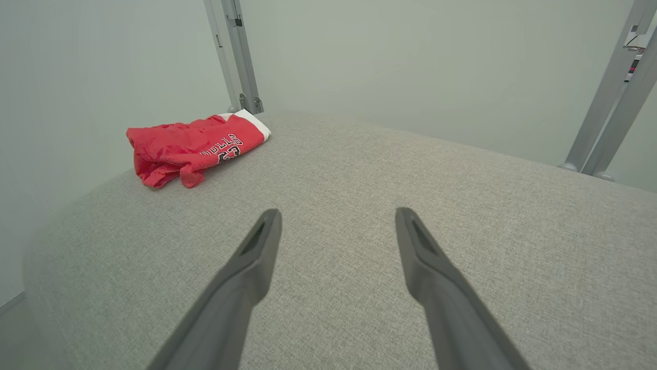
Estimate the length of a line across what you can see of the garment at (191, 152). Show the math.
Physical size ≈ 18.4 cm
Edges: (134, 162), (266, 140)
Apparent size = √((266 − 134)² + (162 − 140)²) = 134 px
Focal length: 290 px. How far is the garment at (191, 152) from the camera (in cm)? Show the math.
Depth = focal length × physical size ÷ apparent size = 290 × 18.4 ÷ 134 = 39.8 cm
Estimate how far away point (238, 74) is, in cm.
98.9
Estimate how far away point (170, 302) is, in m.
0.247
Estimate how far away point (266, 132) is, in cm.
46.0
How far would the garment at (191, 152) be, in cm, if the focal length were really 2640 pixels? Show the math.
Depth = focal length × physical size ÷ apparent size = 2640 × 18.4 ÷ 134 = 362.5 cm
